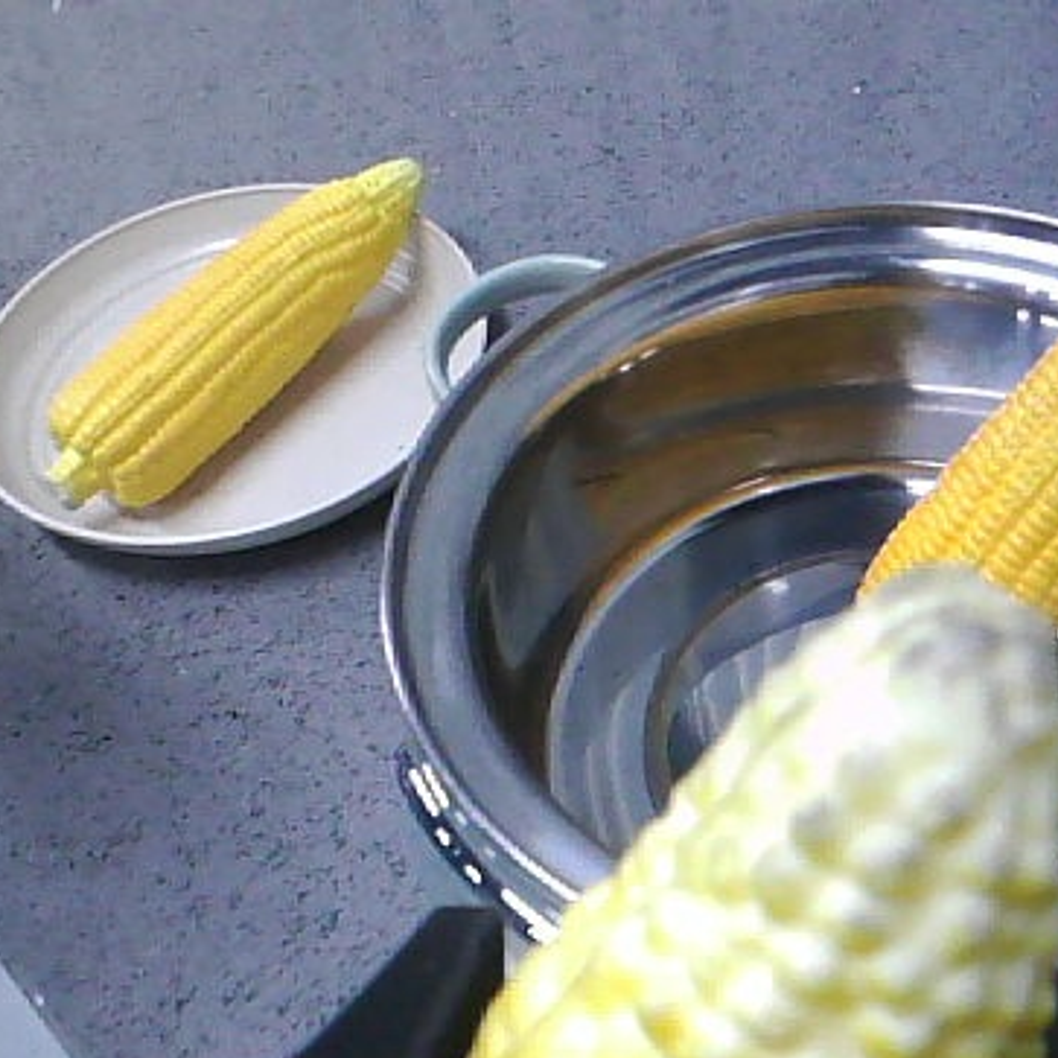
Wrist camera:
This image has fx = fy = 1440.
> If a grasp were aimed at the exact centre of this view, on which side of the gripper would the corn be, left or right?
Options: right | left
left
> If this photo were printed on thin paper and viewed from the front, which side would the corn be on, left or right?
Options: right | left
left
